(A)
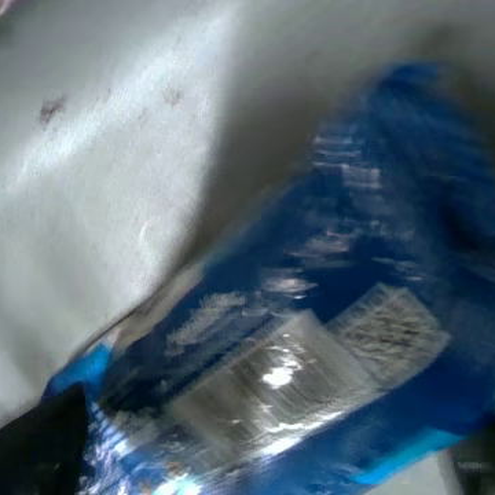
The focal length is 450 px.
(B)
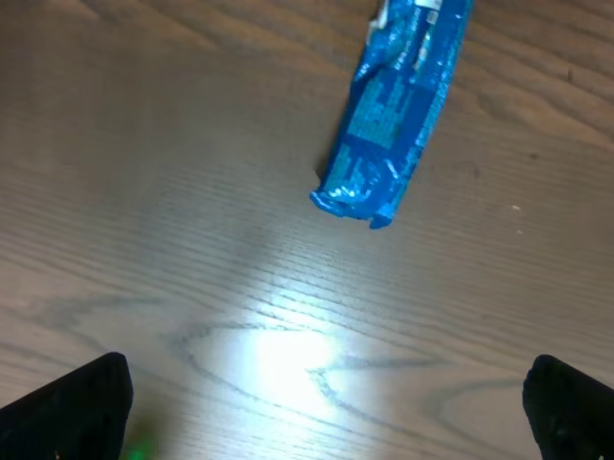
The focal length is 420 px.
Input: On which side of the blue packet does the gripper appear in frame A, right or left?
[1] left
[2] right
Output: [1] left
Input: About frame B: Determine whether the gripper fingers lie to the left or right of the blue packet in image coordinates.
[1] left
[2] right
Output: [1] left
